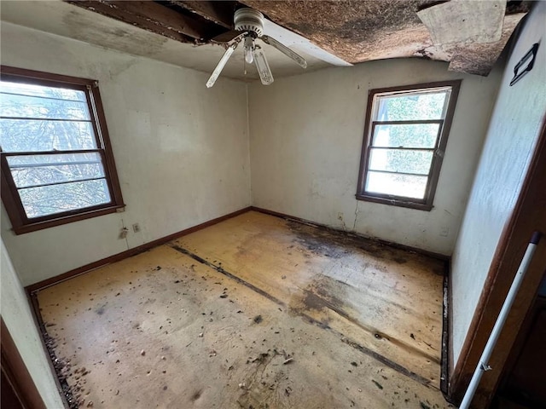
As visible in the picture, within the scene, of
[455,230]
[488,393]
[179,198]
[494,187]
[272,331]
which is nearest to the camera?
[488,393]

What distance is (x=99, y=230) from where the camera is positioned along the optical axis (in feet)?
8.23

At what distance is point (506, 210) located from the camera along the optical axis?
1.04 m

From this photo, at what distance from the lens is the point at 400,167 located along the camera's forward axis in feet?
9.13

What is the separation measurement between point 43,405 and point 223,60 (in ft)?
5.72

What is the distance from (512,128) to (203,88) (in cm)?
333

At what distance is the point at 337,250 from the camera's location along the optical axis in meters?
2.90

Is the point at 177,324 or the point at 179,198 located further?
the point at 179,198

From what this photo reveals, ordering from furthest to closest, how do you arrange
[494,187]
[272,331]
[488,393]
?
[272,331]
[494,187]
[488,393]

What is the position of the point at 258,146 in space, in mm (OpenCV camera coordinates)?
(-275, -1075, 4004)

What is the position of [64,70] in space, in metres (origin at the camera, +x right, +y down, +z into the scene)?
(-1.97, -1.27, 2.06)

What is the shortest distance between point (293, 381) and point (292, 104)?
3.39 metres

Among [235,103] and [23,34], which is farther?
[235,103]

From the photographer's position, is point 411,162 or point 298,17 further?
point 411,162

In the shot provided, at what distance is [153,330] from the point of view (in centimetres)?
176

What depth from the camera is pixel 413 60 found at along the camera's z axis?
2402 mm

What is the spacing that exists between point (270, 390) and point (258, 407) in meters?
0.11

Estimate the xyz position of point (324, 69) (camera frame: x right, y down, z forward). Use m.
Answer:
(0.71, -1.86, 3.00)

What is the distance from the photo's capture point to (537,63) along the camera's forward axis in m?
1.03

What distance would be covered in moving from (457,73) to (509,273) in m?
2.23

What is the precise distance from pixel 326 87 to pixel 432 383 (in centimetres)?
325

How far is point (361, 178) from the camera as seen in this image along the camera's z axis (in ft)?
10.0

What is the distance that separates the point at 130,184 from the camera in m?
2.70
